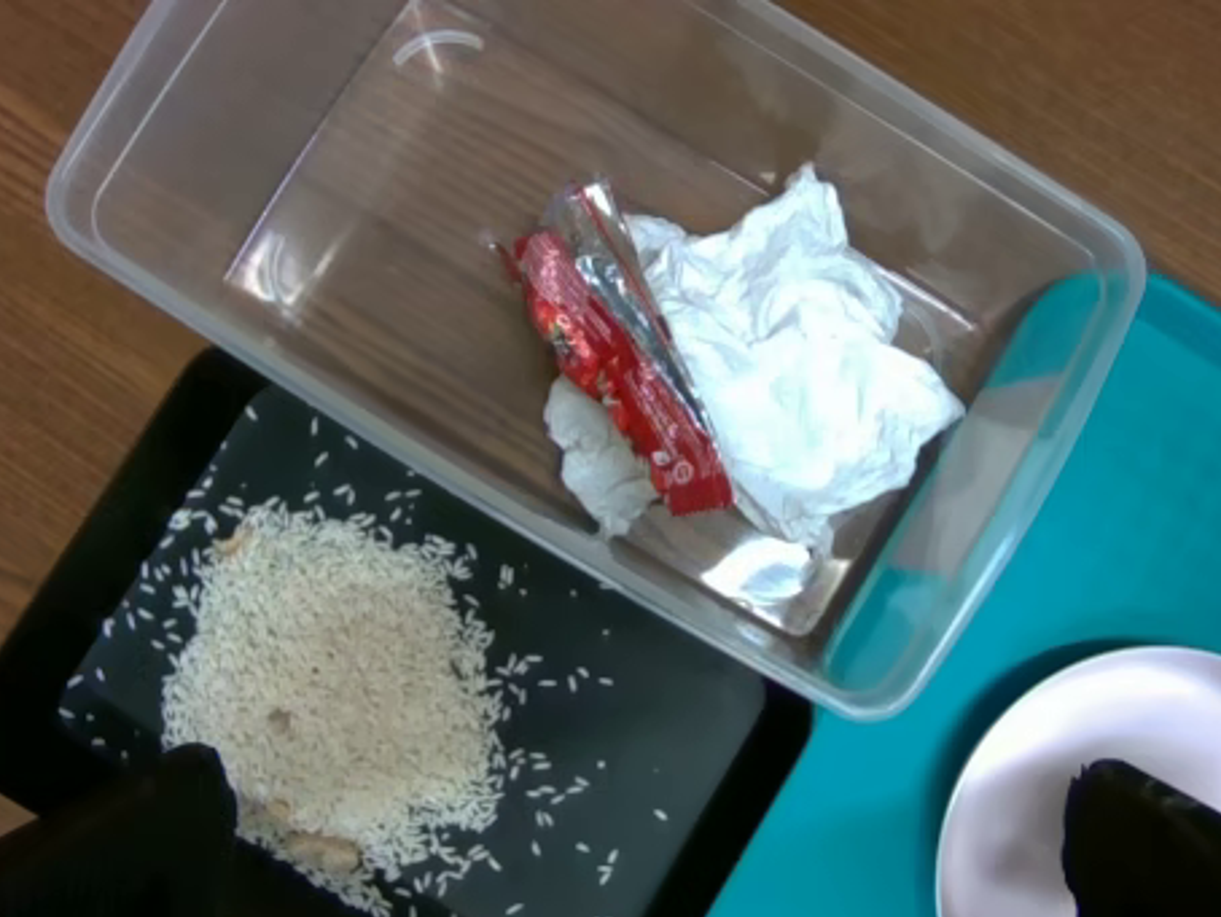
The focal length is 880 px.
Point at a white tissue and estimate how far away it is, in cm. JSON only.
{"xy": [826, 404], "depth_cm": 34.8}
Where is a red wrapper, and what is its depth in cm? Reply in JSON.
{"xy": [601, 324], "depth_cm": 32.4}
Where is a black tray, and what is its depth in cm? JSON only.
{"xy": [695, 730], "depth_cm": 36.2}
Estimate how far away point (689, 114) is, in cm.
37.2
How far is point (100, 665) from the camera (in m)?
0.349
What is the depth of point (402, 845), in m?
0.352
